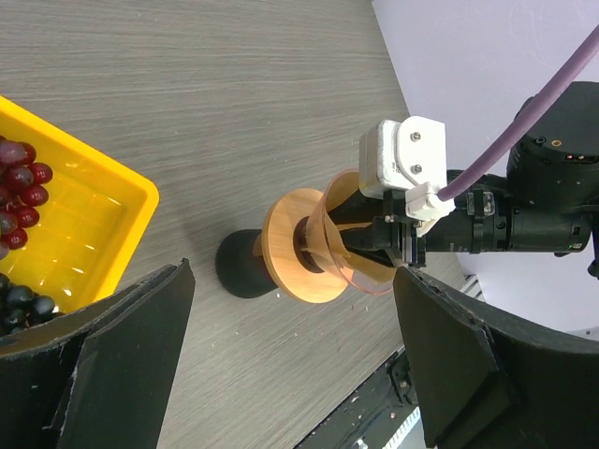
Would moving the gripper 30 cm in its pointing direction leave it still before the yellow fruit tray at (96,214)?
no
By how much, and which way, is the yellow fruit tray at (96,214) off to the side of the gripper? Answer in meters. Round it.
0.21 m to the left
